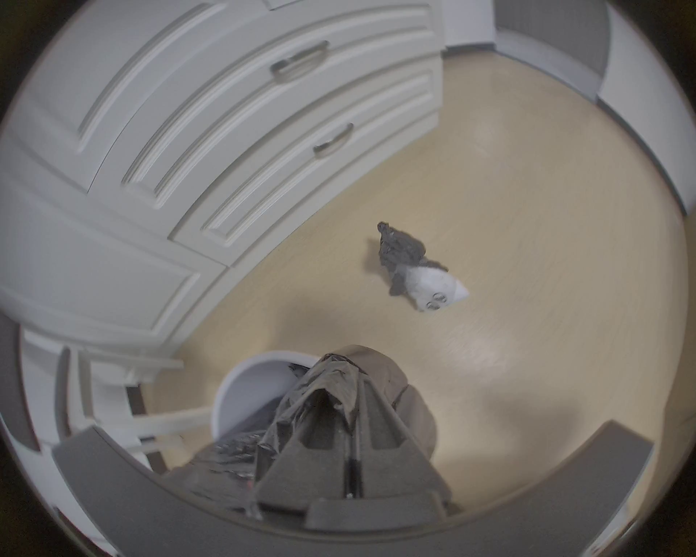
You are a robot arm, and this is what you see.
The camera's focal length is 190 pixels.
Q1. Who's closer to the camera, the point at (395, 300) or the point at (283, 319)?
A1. The point at (395, 300) is nearer the lens.

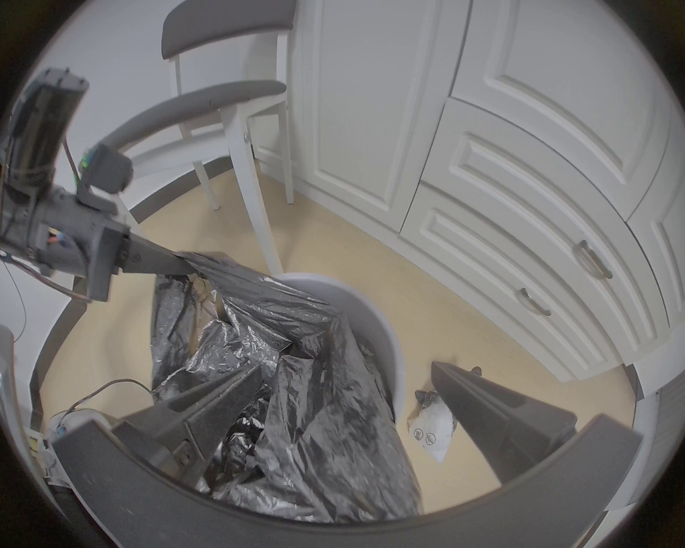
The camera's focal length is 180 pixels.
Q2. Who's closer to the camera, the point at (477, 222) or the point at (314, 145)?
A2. The point at (477, 222) is nearer the lens.

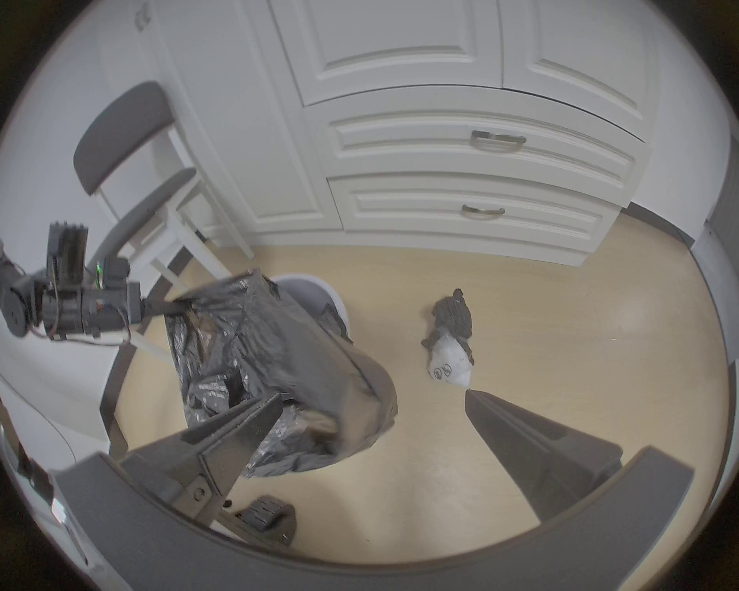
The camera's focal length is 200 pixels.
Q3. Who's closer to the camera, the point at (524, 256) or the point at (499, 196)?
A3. The point at (499, 196) is nearer the lens.

